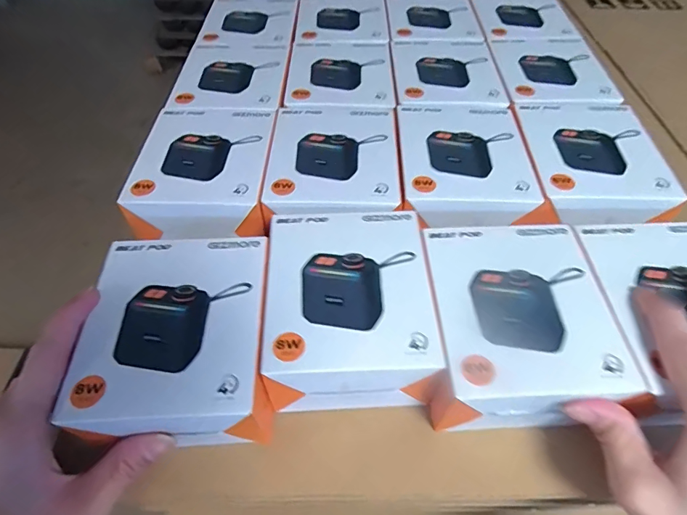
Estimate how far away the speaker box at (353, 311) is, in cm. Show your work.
Opposite edges: (353, 212), (353, 408)
Actual size ≈ 12.6 cm
Size in the image = 408 - 212 = 196 px
Focal length ≈ 420 px
Distance from the camera = focal length * actual size / size in the image = 420 * 12.6 / 196 = 27.0 cm
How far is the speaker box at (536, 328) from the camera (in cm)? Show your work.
Opposite edges: (432, 395), (651, 395)
Actual size ≈ 13.6 cm
Size in the image = 651 - 432 = 219 px
Distance from the camera = focal length * actual size / size in the image = 420 * 13.6 / 219 = 26.1 cm
